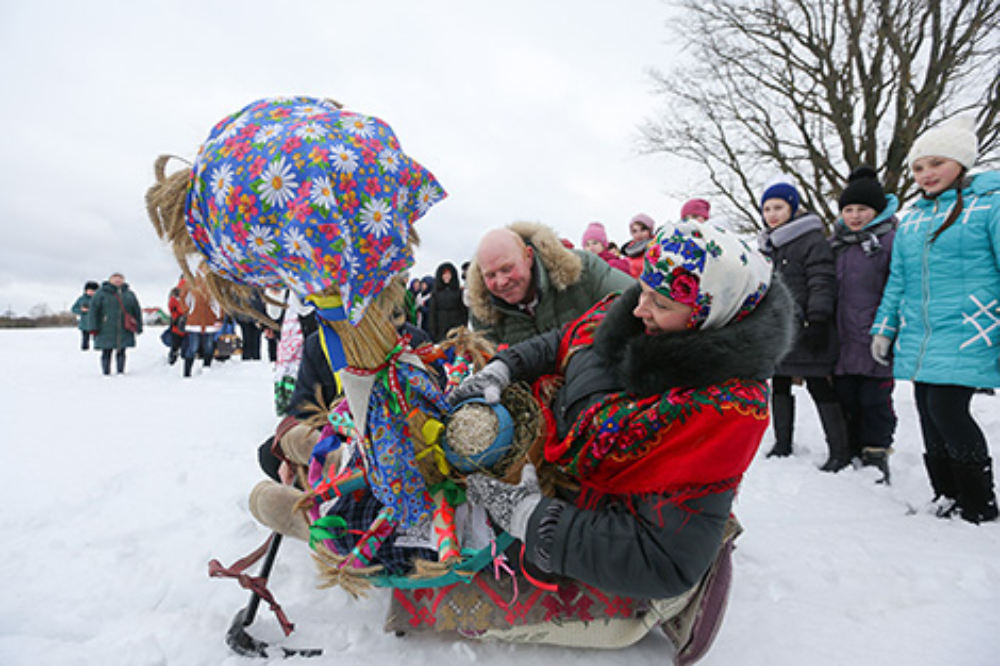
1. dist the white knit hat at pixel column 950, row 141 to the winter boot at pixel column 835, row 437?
1.35 metres
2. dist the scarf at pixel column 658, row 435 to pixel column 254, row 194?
0.87 metres
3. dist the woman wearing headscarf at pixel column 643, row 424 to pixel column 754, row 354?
0.26 metres
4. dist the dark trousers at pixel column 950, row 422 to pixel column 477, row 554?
1.81 metres
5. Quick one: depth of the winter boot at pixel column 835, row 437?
2.86 metres
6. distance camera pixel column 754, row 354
1.23 metres
